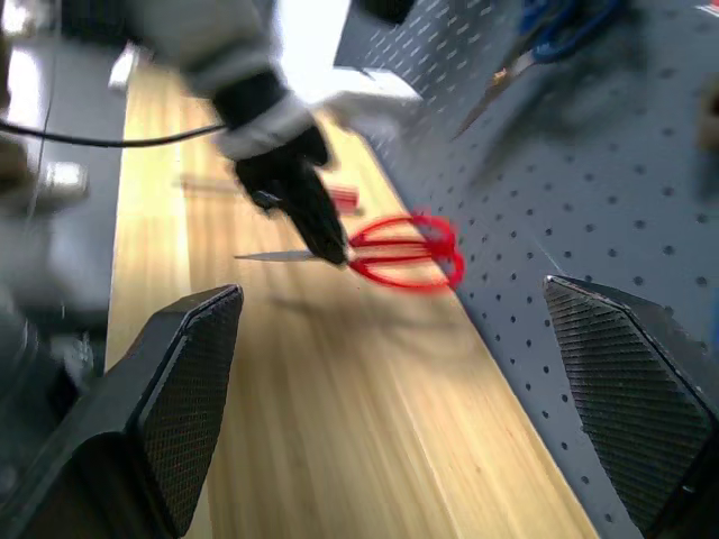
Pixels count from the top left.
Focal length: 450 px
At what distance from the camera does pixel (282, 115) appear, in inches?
9.4in
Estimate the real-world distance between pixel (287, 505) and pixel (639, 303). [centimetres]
21.9cm
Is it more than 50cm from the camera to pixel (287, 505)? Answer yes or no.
no
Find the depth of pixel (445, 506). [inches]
10.3in
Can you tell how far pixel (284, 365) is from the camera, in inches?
11.9in
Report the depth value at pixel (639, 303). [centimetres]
7.7cm
